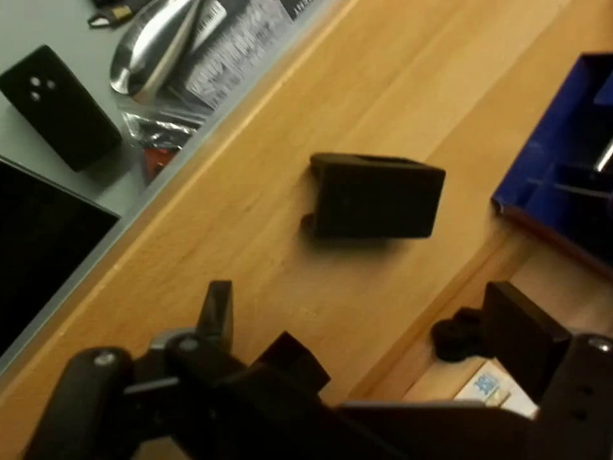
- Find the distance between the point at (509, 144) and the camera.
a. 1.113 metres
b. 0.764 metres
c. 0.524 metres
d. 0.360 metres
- d
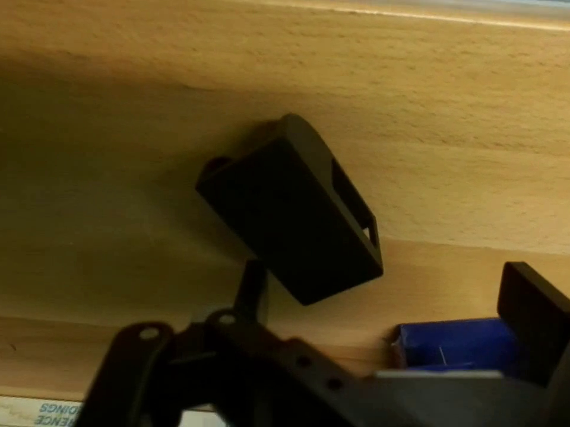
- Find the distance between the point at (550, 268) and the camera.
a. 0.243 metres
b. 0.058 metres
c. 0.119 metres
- a
